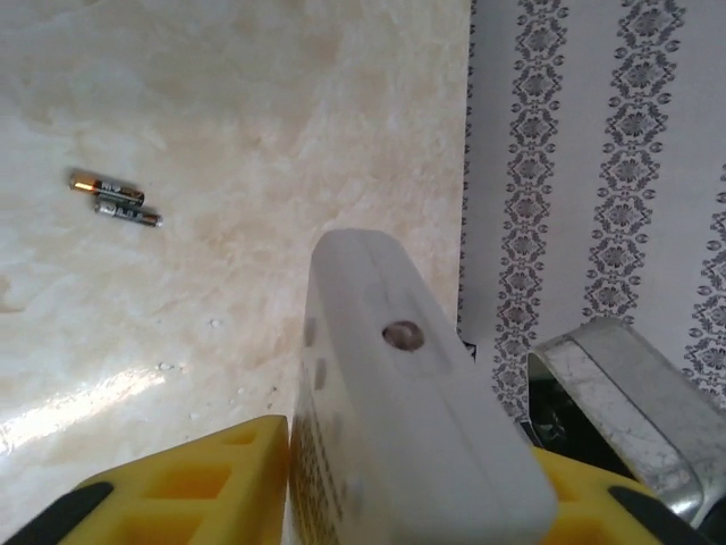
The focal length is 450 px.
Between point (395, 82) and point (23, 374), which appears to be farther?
point (395, 82)

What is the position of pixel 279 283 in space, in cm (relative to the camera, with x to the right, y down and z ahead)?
(-7.1, 0.6, 41.7)

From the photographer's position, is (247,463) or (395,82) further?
(395,82)

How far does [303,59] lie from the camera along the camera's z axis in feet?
1.291

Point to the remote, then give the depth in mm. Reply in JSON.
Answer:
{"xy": [398, 375], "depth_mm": 57}

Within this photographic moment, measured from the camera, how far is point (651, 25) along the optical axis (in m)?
0.545

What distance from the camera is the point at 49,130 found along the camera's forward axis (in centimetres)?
25.7

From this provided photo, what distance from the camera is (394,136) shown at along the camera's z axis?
1.691 feet

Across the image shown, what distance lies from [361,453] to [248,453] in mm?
27

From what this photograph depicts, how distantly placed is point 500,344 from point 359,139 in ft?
1.547

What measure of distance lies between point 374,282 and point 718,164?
65.1cm

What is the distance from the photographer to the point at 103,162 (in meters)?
0.282

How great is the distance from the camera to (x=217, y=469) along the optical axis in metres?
0.071

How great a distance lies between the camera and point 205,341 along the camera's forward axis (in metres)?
0.364

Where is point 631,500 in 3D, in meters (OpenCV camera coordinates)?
(0.038, 0.031, 0.060)

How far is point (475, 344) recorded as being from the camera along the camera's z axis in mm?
802

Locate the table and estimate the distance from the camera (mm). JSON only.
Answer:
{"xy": [227, 91], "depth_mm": 341}

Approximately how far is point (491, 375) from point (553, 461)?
2.524 feet

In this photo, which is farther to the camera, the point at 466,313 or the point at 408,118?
the point at 466,313
